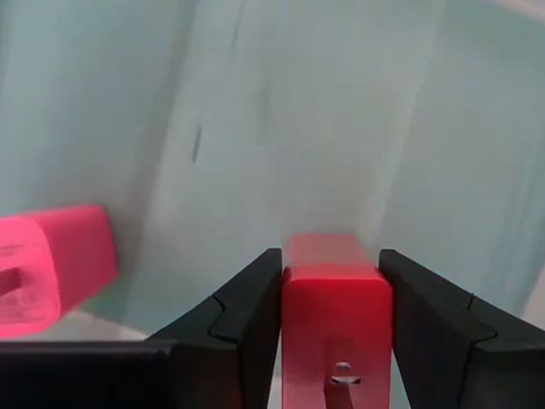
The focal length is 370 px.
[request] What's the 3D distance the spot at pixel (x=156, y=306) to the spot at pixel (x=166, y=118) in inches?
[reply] ~2.9 inches
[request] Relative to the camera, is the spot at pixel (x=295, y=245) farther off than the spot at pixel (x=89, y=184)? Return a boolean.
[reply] false
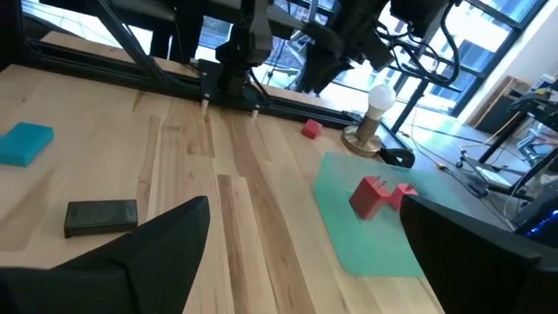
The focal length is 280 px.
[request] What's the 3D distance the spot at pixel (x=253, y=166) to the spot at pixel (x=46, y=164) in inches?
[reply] ~10.6 inches
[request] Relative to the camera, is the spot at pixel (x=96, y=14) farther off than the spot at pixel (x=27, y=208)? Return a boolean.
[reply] true
